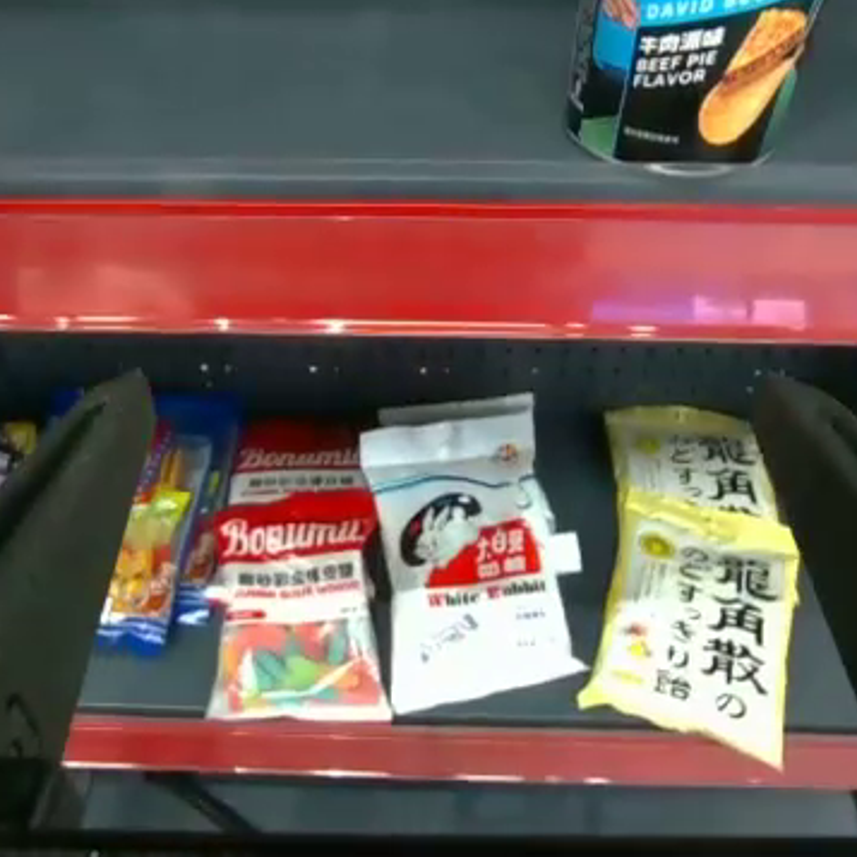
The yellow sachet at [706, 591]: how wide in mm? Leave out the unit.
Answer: 123
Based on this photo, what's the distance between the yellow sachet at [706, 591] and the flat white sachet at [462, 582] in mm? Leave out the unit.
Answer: 180
